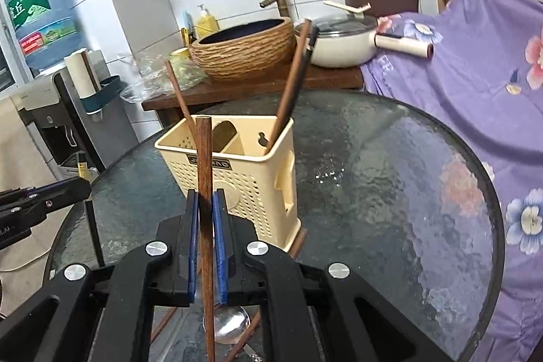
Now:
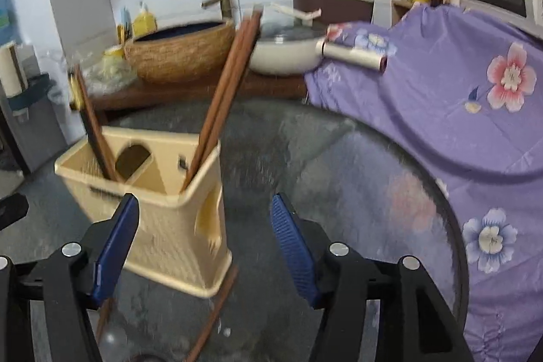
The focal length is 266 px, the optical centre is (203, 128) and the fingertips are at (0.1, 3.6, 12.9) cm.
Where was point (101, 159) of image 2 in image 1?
[195, 137]
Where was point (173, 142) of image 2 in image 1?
[256, 120]
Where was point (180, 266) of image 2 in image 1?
[261, 219]
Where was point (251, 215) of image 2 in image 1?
[317, 188]
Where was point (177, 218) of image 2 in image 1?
[263, 172]
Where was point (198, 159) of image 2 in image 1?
[277, 128]
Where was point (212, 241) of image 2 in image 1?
[286, 204]
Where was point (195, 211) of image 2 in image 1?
[275, 172]
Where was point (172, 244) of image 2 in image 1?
[255, 200]
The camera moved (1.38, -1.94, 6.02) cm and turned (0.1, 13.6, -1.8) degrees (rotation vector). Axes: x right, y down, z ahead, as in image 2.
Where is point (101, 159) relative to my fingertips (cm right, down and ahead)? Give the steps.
In image 1: (195, 137)
Lens distortion: too large to triangulate
Depth ≈ 25.7 cm
Right of the camera ≈ -10.4 cm
Down from the camera ≈ 3.2 cm
From the fingertips = (right, down, depth) - fingertips = (-10.4, 3.2, 25.7) - (0.1, 3.6, 12.9) = (-10.5, -0.4, 12.8) cm
Is that point where the fingertips would close? no
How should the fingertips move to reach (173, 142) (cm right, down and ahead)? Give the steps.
In image 1: (256, 120)
Lens distortion: small
With the camera's turn undone = (256, 120) rotated by (-0.1, -13.6, 1.8) degrees = (192, 121)
Shift in y = 121 - 142 = -21 px
Pixels from centre = 121 - 128 = -7 px
Depth = (focal length · move down - pixels from centre · move ahead) / shift = (266 · (-1.94) - (-7) · 6.02) / (-21) = (-516.04 - (-42.14)) / (-21) = -473.9 / (-21) = 22.6 cm
Right of the camera = (x - centre x) · depth / focal length = (173 - 203) · 22.6 / 266 = -2.5 cm
Down from the camera = (y - centre y) · depth / focal length = (142 - 128) · 22.6 / 266 = 1.2 cm
From the fingertips = (right, down, depth) - fingertips = (-2.5, 1.2, 22.6) - (0.1, 3.6, 12.9) = (-2.6, -2.4, 9.7) cm
Is that point where the fingertips would close? no
